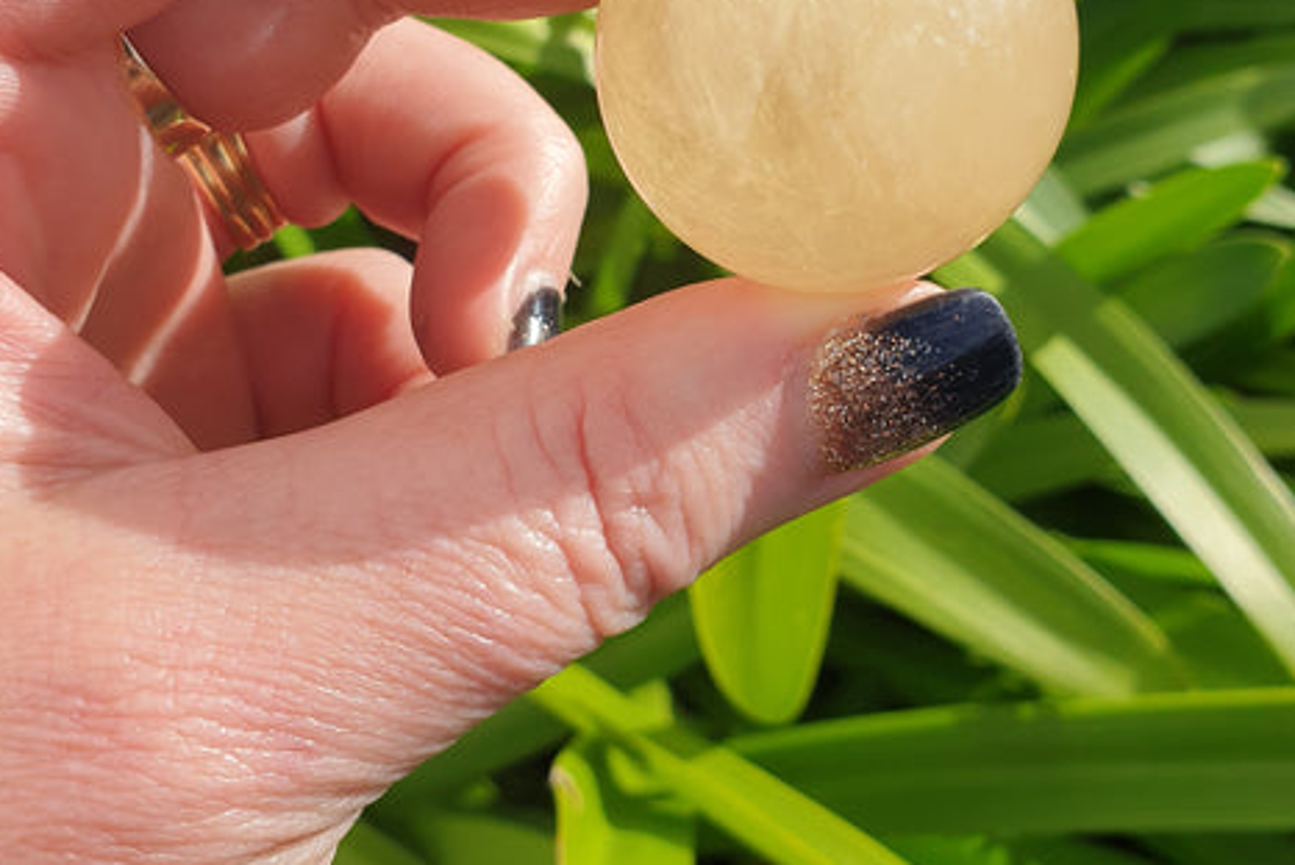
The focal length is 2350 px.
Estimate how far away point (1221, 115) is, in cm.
26.3
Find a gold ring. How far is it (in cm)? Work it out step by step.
Pixel: (207, 157)
Endpoints: (123, 34), (268, 237)
Span in the image = √((268 − 123)² + (237 − 34)²) = 249 px
Physical span ≈ 2.3 cm
Depth = focal length × physical span ÷ span in the image = 2350 × 2.3 ÷ 249 = 21.7 cm
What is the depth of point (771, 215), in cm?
16.0
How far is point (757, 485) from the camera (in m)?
0.164
